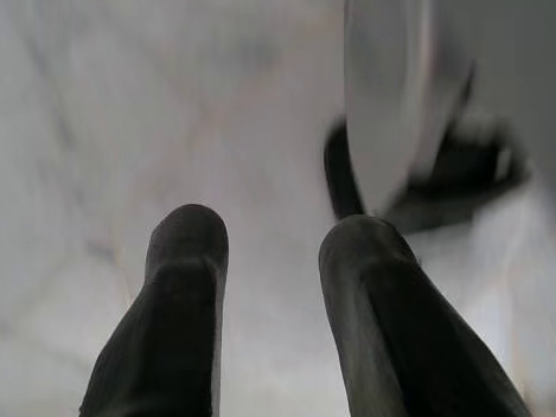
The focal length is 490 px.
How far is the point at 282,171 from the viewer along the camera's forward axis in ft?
1.636

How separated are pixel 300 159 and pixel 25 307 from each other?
0.341 m

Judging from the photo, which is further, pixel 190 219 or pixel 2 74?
pixel 2 74

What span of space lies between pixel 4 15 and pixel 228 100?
25.6 centimetres

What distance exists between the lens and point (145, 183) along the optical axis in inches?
19.76

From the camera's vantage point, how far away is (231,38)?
486 millimetres

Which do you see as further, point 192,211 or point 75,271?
point 75,271

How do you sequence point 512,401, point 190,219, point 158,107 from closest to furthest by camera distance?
point 512,401, point 190,219, point 158,107

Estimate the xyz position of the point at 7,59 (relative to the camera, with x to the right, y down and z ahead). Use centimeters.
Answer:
(-28.8, -15.9, 49.4)

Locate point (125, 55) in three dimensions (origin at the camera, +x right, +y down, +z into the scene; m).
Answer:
(-0.158, -0.159, 0.490)

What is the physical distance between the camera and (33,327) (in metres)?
0.514

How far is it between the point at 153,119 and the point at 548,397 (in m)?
0.500

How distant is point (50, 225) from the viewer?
1.666 ft

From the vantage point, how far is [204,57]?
0.489 meters

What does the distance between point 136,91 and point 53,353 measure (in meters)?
0.300

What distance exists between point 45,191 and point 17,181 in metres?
0.034

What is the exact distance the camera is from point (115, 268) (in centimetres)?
50.9

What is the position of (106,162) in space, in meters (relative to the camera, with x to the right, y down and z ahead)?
(-0.182, -0.048, 0.501)

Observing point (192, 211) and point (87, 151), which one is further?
point (87, 151)

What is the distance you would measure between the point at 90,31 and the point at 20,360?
36.7cm

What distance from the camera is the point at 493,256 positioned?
0.504 meters

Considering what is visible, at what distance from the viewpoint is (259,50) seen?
487 millimetres

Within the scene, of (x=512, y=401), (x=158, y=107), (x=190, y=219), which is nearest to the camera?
(x=512, y=401)
